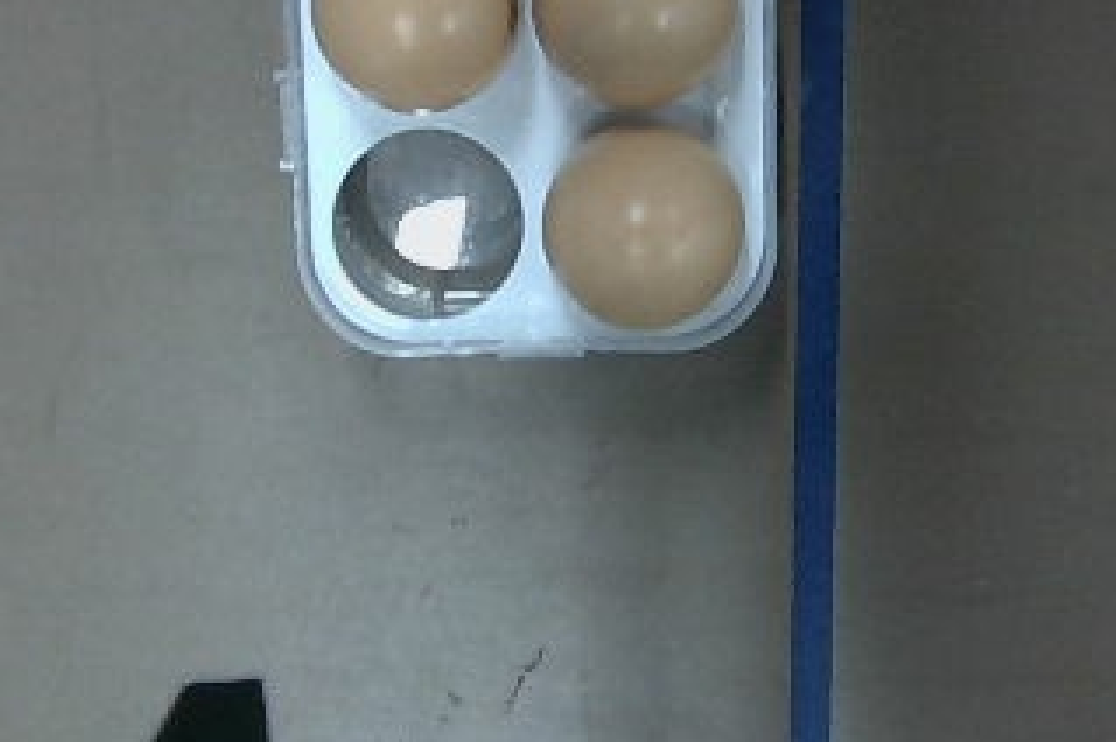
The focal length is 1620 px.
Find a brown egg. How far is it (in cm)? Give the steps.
Pixel: (645, 208)
Edges: (643, 127), (643, 327)
Span in pixels = 327 - 127 = 200 px
Actual span ≈ 4.1 cm
Depth = focal length * actual span / span in pixels = 1620 * 4.1 / 200 = 33.2 cm
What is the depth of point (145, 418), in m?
0.389
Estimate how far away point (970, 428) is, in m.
0.388
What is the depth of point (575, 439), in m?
0.390
